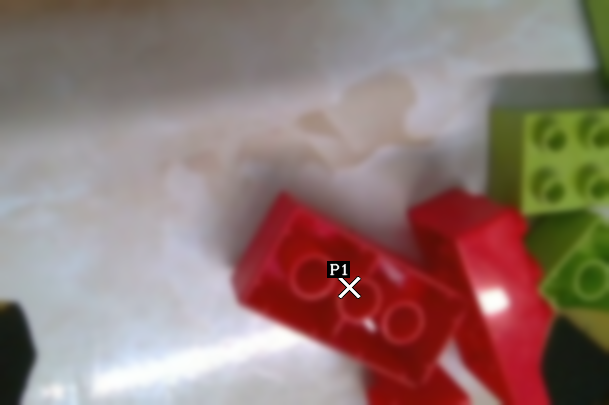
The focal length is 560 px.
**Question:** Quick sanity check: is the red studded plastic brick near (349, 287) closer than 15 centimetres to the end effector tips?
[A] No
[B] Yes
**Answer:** B

